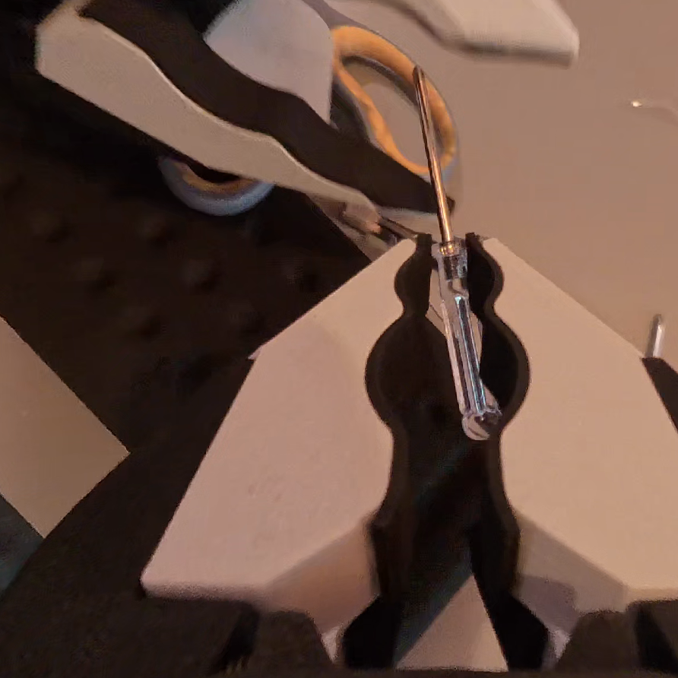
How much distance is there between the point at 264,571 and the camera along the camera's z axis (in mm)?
69

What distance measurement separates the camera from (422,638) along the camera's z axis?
0.713ft

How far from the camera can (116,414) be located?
208 mm

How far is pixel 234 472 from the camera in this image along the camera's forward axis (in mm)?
80

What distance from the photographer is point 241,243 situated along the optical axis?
0.218 m

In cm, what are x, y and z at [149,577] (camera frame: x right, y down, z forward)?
(-1.8, 2.4, 7.0)

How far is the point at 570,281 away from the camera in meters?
0.230

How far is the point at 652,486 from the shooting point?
0.070 m

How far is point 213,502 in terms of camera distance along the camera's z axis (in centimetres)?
7.7
